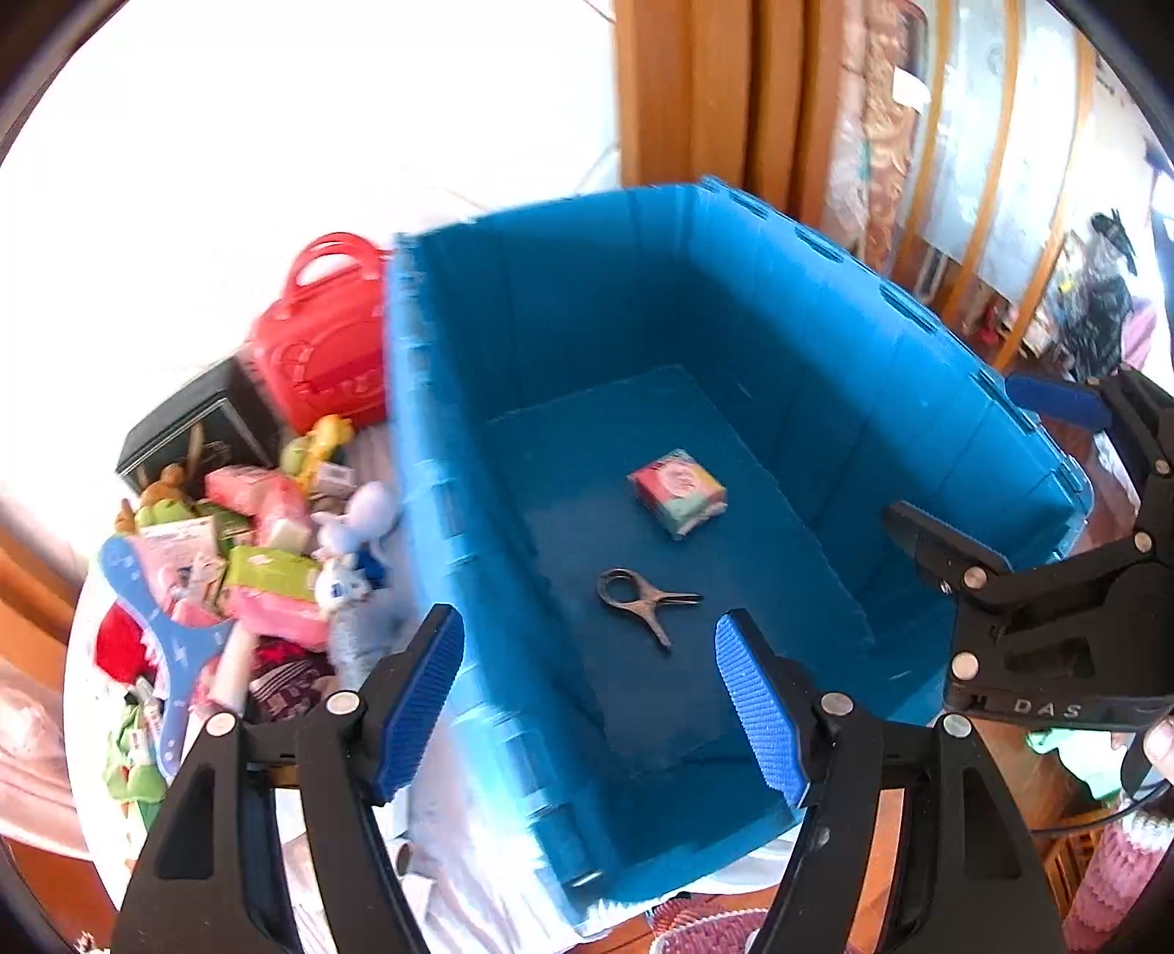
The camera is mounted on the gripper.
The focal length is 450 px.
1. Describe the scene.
A large blue plastic bin holds a small colourful packet and a metal clip-like tool. To its left is a pile of toys and small items, with a red handled case and a dark box behind them. Black gripper jaws with blue pads reach in from the bottom, and another similar gripper is on the right.
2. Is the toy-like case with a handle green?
No, it's red.
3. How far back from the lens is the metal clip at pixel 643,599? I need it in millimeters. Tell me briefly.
Depth: 433 millimetres.
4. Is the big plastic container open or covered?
Open.
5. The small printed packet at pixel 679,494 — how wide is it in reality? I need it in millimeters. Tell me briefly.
About 75 millimetres.
